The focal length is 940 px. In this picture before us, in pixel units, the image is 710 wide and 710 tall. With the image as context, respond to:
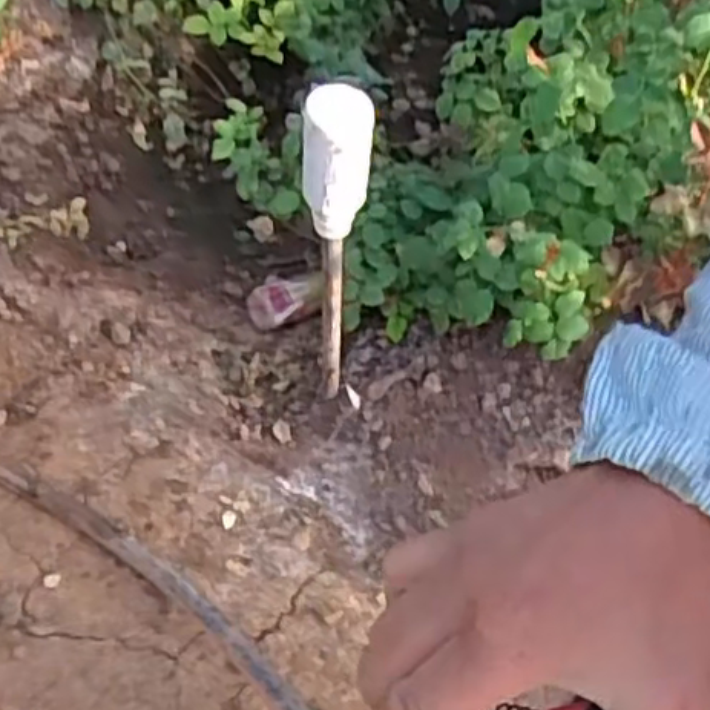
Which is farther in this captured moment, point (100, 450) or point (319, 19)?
point (319, 19)

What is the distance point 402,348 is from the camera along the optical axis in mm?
1481

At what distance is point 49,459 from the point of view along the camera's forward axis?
1.406 metres

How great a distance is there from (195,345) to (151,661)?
539mm

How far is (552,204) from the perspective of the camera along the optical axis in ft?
4.096

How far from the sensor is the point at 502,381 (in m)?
1.331

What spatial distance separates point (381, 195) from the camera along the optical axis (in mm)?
1452

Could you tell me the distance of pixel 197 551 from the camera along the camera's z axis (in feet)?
4.303

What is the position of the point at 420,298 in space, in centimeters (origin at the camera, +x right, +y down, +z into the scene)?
(10.4, -8.8, 147.9)

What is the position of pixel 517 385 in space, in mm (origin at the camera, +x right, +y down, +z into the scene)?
(230, 44, 1315)

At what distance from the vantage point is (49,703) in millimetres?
1181

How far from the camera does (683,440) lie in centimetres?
27.5

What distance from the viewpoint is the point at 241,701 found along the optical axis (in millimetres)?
1195

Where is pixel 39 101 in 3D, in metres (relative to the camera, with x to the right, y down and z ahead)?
(-0.598, -0.477, 1.877)

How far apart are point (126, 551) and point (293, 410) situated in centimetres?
34.0

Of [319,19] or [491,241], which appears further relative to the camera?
[319,19]

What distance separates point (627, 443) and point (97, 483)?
1.200 meters

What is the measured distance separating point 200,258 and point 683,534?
1.578m

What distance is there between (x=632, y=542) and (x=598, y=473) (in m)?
0.030

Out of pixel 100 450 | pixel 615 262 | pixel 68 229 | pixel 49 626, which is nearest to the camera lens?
pixel 615 262

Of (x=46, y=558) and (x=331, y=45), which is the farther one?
(x=331, y=45)

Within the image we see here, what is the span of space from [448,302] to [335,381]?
208 mm

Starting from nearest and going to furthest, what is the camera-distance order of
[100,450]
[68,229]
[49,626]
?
[49,626] → [100,450] → [68,229]
